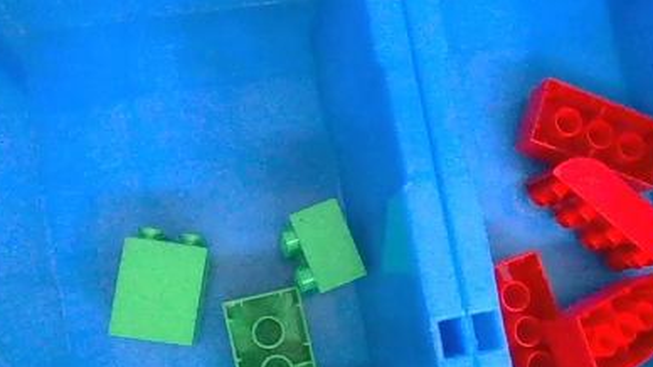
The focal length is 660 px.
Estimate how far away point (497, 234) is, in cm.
31.0
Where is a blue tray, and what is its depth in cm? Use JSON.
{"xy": [115, 36], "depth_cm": 29.2}
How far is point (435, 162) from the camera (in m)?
0.19
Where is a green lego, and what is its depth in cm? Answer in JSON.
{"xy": [265, 324], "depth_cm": 26.3}
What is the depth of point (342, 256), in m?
0.25
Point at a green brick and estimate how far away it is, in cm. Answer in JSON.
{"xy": [317, 238], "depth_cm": 24.9}
